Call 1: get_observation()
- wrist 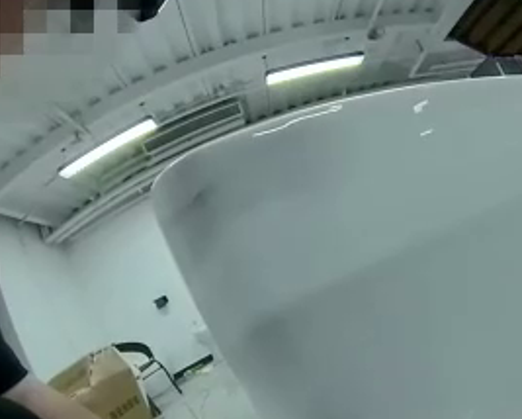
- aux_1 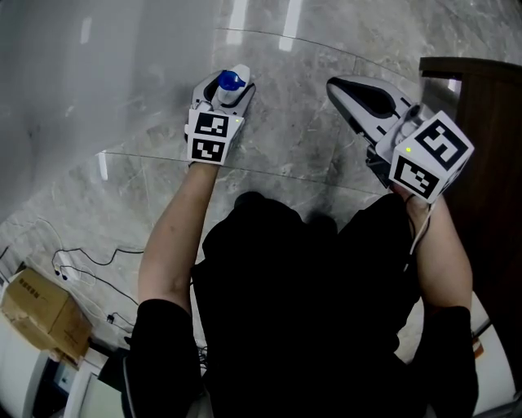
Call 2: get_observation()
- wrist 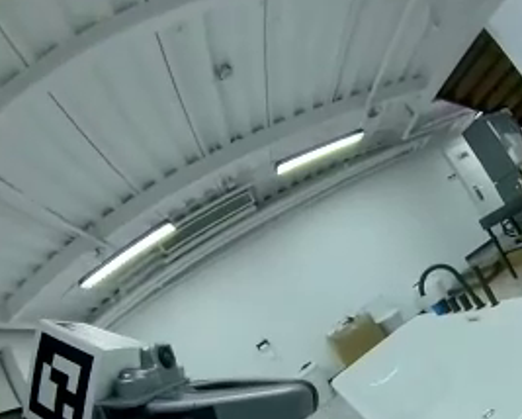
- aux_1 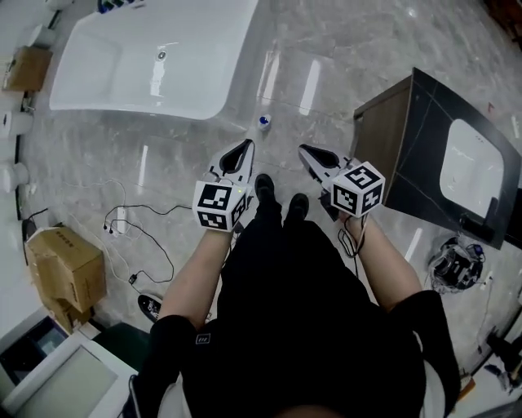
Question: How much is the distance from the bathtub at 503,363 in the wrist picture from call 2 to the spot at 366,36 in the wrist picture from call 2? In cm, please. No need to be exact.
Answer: 314 centimetres

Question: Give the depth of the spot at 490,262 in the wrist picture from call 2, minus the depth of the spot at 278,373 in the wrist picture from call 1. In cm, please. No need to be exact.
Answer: 330 centimetres

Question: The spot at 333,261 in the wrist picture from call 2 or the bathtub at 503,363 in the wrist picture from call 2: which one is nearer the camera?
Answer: the bathtub at 503,363 in the wrist picture from call 2

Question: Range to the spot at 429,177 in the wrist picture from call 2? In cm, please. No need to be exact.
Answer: 483 centimetres

